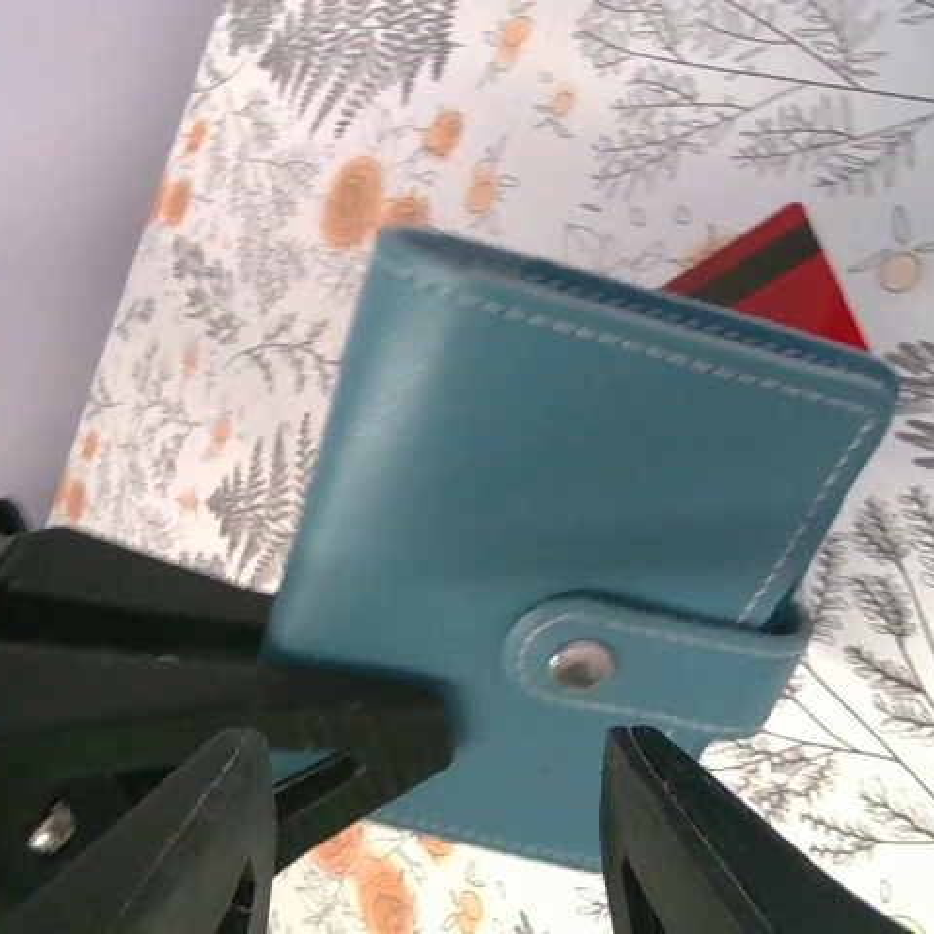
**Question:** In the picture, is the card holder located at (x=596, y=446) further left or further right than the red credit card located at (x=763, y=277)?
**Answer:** left

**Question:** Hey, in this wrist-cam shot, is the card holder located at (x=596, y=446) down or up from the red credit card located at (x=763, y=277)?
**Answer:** down

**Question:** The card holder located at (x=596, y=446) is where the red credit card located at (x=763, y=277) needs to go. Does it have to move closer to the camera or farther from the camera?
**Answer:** closer

